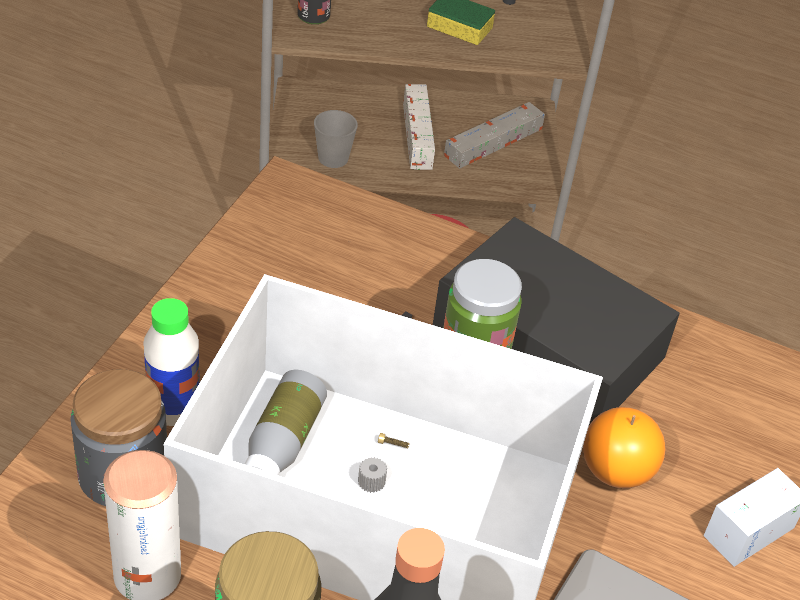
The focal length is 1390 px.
(1) Length of the straight line joining the bottle at pixel <172, 356> and the box at pixel <576, 312>?
1. 78cm
2. 54cm
3. 37cm
Solution: 3. 37cm
(2) please estimate depth for the box at pixel <576, 312>
1. 69cm
2. 127cm
Solution: 2. 127cm
(3) Along the viewing direction, how far away is the spot at pixel <247, 309>?
1. 61cm
2. 116cm
Solution: 2. 116cm
(4) Guess how far the gear at pixel <372, 474> is from the lens.
1. 33cm
2. 62cm
3. 117cm
Solution: 3. 117cm
(5) I want the one farther from the camera, the spot at pixel <250, 565> or the spot at pixel <280, 305>.
1. the spot at pixel <280, 305>
2. the spot at pixel <250, 565>
Solution: 1. the spot at pixel <280, 305>
(6) i need the depth for the bottle at pixel <172, 356>
1. 116cm
2. 68cm
3. 40cm
Solution: 1. 116cm
